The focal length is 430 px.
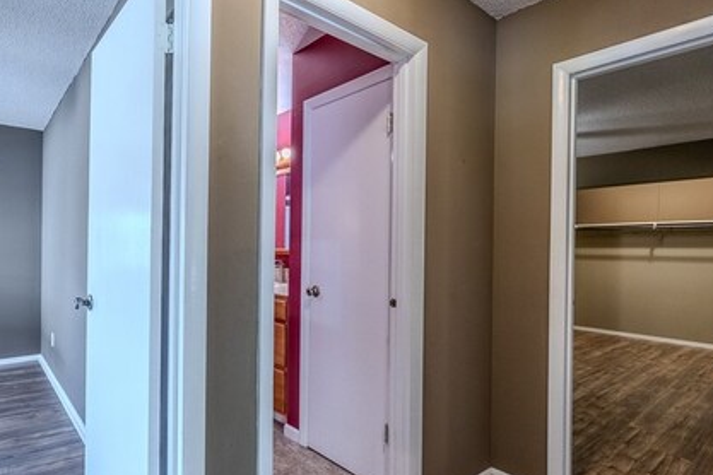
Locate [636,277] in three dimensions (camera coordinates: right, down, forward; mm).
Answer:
(3605, 538, 6223)

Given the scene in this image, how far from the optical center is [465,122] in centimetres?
214

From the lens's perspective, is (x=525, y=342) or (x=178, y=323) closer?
(x=178, y=323)

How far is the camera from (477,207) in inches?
87.5

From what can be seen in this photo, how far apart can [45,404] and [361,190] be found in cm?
280

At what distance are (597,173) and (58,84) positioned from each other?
6.30m

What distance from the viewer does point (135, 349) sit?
1245 millimetres

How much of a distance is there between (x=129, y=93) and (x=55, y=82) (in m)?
2.15

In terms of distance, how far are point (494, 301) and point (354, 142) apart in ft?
3.54

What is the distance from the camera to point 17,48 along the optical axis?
2.36m

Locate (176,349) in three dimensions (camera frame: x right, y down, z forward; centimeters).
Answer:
(-49, 30, 110)

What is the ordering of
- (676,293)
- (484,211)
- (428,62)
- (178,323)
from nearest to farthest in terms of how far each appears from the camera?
(178,323)
(428,62)
(484,211)
(676,293)

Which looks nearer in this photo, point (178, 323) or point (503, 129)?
point (178, 323)

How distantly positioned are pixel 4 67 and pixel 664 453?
4.71 m

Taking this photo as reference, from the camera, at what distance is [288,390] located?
2.63 meters

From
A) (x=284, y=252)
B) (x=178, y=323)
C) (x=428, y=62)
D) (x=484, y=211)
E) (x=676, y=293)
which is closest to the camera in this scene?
(x=178, y=323)

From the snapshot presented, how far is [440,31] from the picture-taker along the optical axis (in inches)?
78.2

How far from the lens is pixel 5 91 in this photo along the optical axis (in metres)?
3.00

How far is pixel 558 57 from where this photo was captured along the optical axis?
214 centimetres

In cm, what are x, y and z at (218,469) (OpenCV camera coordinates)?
(-40, 66, 117)

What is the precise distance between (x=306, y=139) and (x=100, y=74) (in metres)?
1.16

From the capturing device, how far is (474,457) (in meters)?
2.19
